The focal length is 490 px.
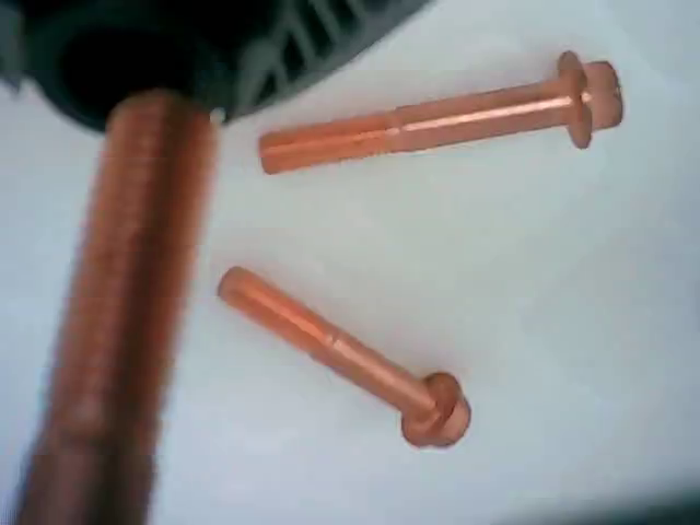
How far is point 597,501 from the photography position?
0.566 ft

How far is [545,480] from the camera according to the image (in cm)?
17.6

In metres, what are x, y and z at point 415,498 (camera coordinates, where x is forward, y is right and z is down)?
(0.176, 0.019, 0.083)

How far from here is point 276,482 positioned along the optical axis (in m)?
0.180

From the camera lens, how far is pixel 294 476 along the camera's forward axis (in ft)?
0.592

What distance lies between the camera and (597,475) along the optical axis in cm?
17.6

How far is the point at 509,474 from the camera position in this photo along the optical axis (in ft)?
0.582

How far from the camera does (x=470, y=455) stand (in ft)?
0.589

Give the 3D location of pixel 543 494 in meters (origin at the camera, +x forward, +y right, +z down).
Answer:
(0.174, 0.064, 0.082)

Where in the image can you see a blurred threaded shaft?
(121, 296)

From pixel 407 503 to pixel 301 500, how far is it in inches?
1.49

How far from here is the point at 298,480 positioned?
180mm
